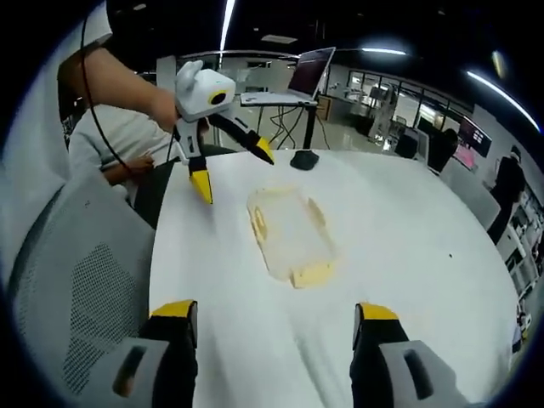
Report the depth value at pixel (139, 262). Give it in meters. Answer: 0.211
does pixel (350, 106) sit further than 6 m away from the lens
(Y/N) Answer: N
Where along the depth axis is pixel (399, 277), counting from the camera in meters? Answer: 0.231
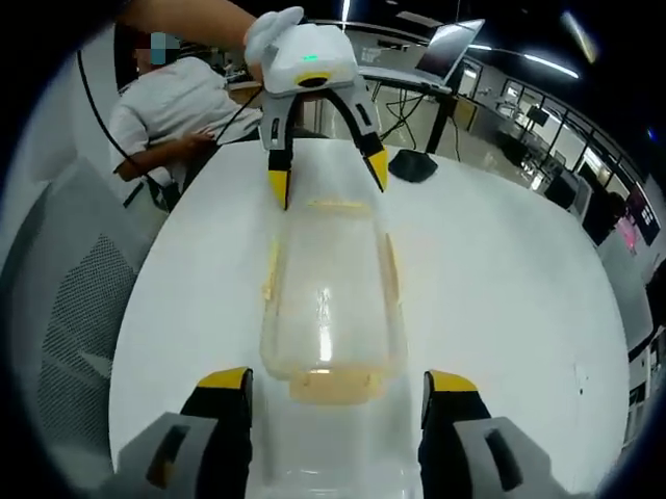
Report the depth value at pixel (403, 182). Give it in meters. Answer: 0.303
does pixel (412, 177) sit further than 0.16 m away from the lens
(Y/N) Answer: Y
Where along the depth axis is pixel (432, 146), counting from the camera in meters? Answer: 0.593
